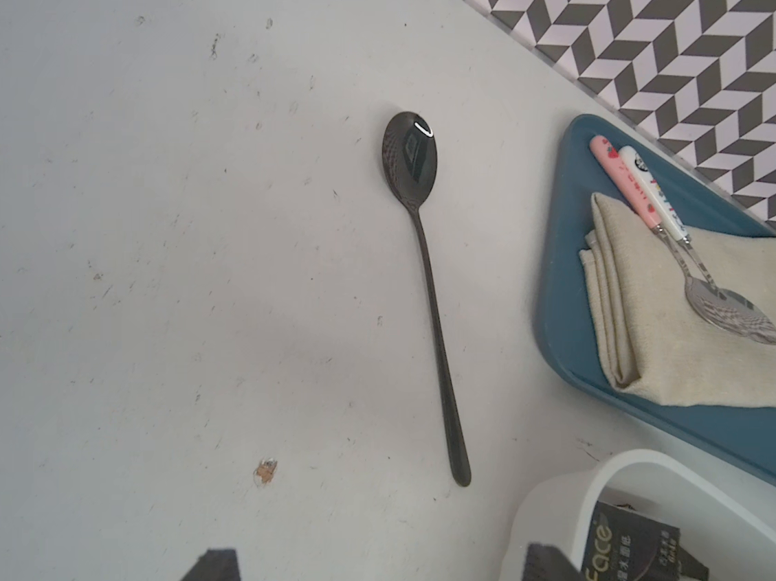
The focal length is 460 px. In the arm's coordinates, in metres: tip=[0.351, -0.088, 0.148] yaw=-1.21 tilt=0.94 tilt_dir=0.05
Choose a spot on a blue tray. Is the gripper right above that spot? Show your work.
Blue tray: at (733, 428)
Going straight down, the gripper lands at: (238, 522)
Error right in the image ≈ 0.347 m
Error up in the image ≈ 0.055 m
Image right, in the arm's axes = (cos(yaw), sin(yaw)) = (cos(-1.21), sin(-1.21)) = (0.353, -0.936)
Image up, in the arm's axes = (-sin(yaw), cos(yaw)) = (0.936, 0.353)
Move = error right · image right + error up · image up = 0.347 · (0.353, -0.936) + 0.055 · (0.936, 0.353) = (0.174, -0.305) m
Goal = tip + move = (0.351, -0.088) + (0.174, -0.305) = (0.525, -0.393) m
Length of the move = √(0.174² + (-0.305)²) = 0.351 m
Lined up (within 0.02 m)? 0.351 ≥ 0.02, so no
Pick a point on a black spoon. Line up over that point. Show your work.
Black spoon: at (430, 286)
Going straight down, the gripper lands at: (238, 522)
Error right in the image ≈ 0.103 m
Error up in the image ≈ 0.122 m
Image right, in the arm's axes = (cos(yaw), sin(yaw)) = (cos(-1.21), sin(-1.21)) = (0.353, -0.936)
Image up, in the arm's axes = (-sin(yaw), cos(yaw)) = (0.936, 0.353)
Move = error right · image right + error up · image up = 0.103 · (0.353, -0.936) + 0.122 · (0.936, 0.353) = (0.151, -0.053) m
Goal = tip + move = (0.351, -0.088) + (0.151, -0.053) = (0.502, -0.141) m
Length of the move = √(0.151² + (-0.053)²) = 0.160 m
Already lined up (within 0.02 m)? 0.160 ≥ 0.02, so no
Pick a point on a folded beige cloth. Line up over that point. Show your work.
Folded beige cloth: at (774, 356)
Going straight down, the gripper lands at: (238, 522)
Error right in the image ≈ 0.390 m
Error up in the image ≈ 0.105 m
Image right, in the arm's axes = (cos(yaw), sin(yaw)) = (cos(-1.21), sin(-1.21)) = (0.353, -0.936)
Image up, in the arm's axes = (-sin(yaw), cos(yaw)) = (0.936, 0.353)
Move = error right · image right + error up · image up = 0.390 · (0.353, -0.936) + 0.105 · (0.936, 0.353) = (0.236, -0.328) m
Goal = tip + move = (0.351, -0.088) + (0.236, -0.328) = (0.587, -0.416) m
Length of the move = √(0.236² + (-0.328)²) = 0.404 m
Already lined up (within 0.02 m)? 0.404 ≥ 0.02, so no
